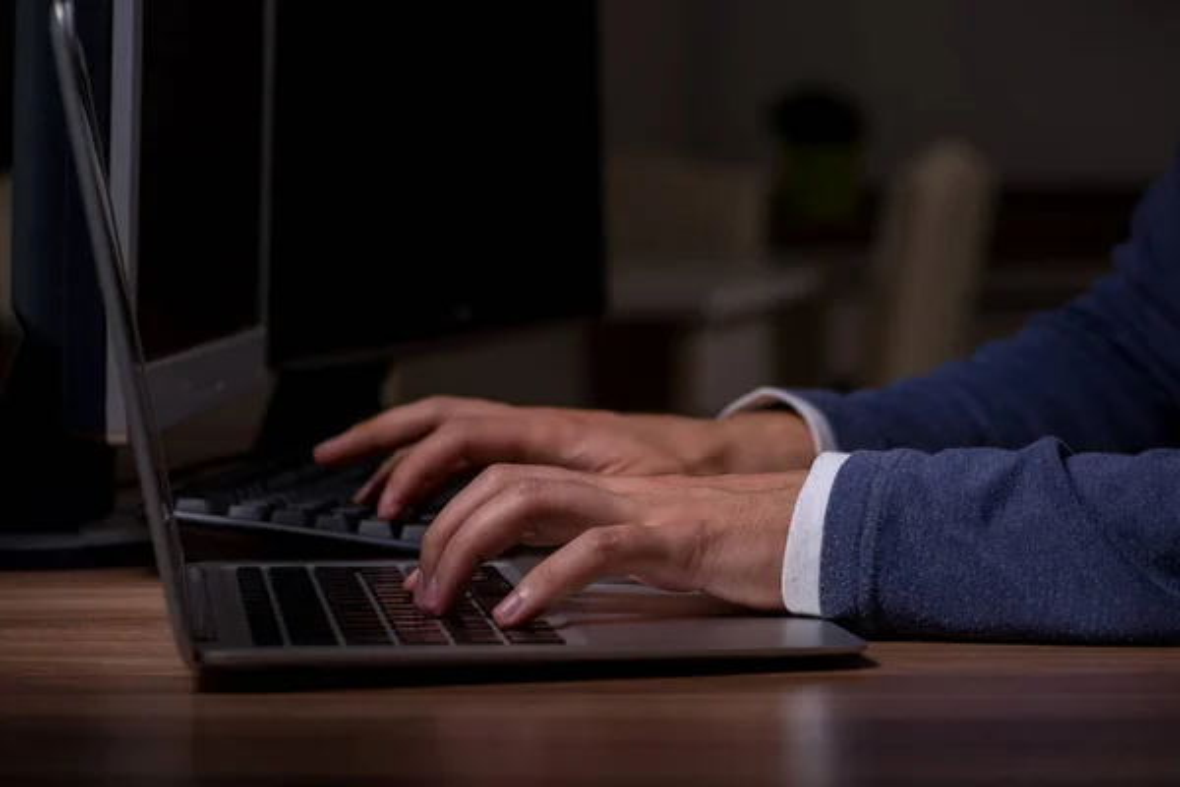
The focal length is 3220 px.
Operator: is the camera less than 1.7 m away from the laptop keyboard at pixel x=374, y=608
Robot: Yes
Operator: Depth reading at the spot at x=1129, y=305?
Robot: 1.58 m
Operator: Let me know the depth of the spot at x=345, y=282.
Robot: 1.55 m
